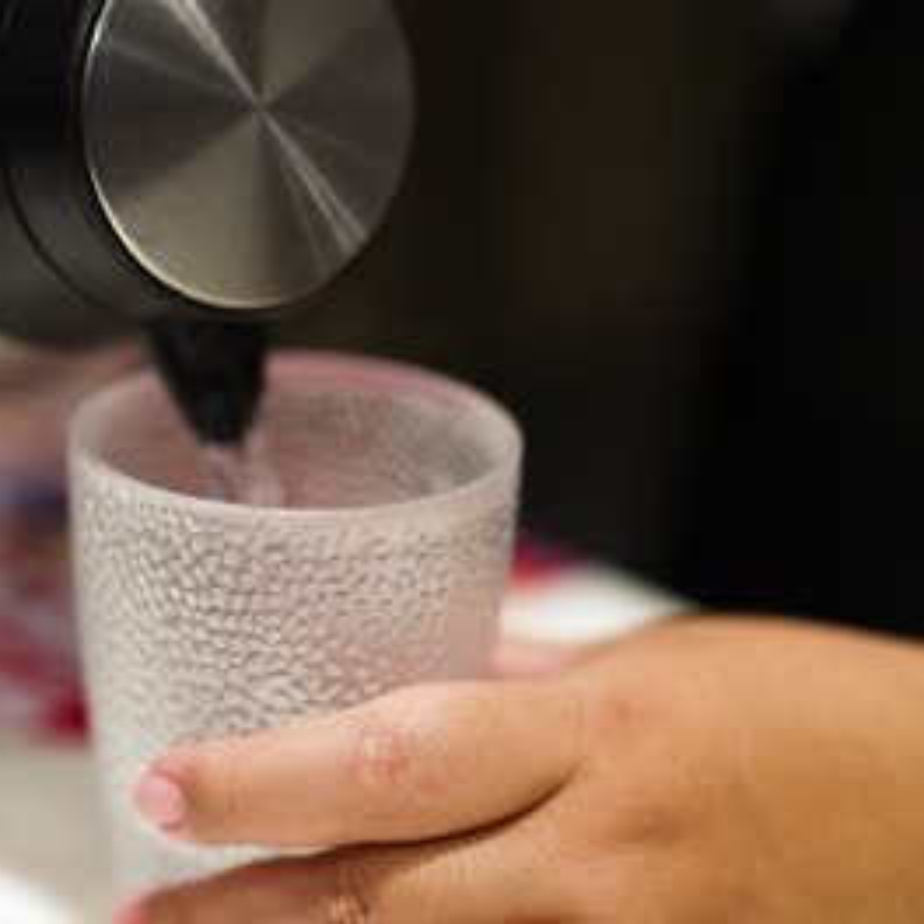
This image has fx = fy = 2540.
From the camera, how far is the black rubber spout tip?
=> Approximately 17.2 inches.
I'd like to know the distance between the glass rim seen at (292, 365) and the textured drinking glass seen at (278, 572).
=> Roughly 2.6 inches.
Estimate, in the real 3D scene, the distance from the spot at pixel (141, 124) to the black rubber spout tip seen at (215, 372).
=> I'd say 2.1 inches.
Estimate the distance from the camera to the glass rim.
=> Somewhere near 18.0 inches.
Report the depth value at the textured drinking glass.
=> 15.8 inches, roughly.
